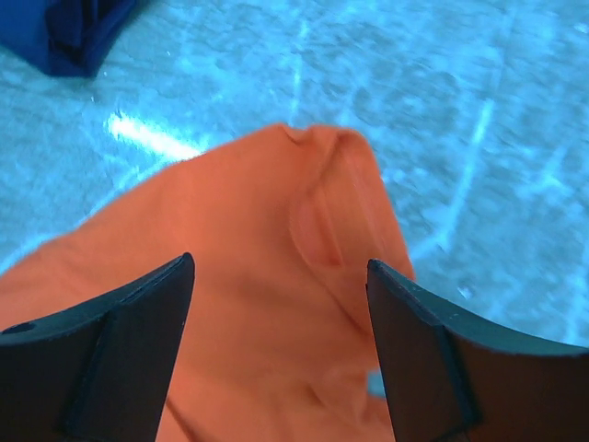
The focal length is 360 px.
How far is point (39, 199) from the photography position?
201mm

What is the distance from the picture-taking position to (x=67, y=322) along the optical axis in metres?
0.079

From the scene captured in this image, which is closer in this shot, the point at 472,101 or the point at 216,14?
the point at 216,14

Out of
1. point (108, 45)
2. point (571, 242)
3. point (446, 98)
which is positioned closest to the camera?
point (108, 45)

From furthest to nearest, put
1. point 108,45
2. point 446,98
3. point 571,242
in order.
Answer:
1. point 571,242
2. point 446,98
3. point 108,45

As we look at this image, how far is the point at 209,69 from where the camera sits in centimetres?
21.0

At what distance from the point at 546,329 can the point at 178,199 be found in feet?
0.877

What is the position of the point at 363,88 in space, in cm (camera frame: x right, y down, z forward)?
(4.4, -8.4, 22.3)

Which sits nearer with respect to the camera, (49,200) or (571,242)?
(49,200)

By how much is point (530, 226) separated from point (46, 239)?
0.308 meters

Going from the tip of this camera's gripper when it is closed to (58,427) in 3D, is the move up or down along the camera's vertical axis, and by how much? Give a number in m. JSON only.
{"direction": "down", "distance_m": 0.022}

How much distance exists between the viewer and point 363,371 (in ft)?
0.731

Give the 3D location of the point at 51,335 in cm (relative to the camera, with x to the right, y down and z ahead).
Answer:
(-4.6, 2.2, 6.8)

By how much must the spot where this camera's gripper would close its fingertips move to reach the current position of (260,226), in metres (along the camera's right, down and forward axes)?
(-0.014, -0.015, 0.071)

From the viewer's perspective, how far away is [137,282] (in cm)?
11.2

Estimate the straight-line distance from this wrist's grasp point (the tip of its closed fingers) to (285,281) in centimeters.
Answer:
7.7

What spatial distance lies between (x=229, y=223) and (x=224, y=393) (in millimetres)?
107

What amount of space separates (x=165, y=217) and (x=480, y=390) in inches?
7.43

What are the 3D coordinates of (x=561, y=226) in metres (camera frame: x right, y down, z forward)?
(0.189, 0.003, 0.250)

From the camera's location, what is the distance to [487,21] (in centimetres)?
23.2

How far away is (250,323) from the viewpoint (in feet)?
0.733

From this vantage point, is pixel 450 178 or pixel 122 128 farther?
pixel 450 178

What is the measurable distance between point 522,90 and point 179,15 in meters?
0.224

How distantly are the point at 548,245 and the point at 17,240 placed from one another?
13.32 inches

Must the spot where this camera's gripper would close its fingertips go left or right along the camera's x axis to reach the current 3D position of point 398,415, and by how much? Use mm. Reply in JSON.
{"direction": "right", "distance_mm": 36}

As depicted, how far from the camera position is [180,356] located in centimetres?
21.9

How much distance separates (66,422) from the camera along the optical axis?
0.071 m
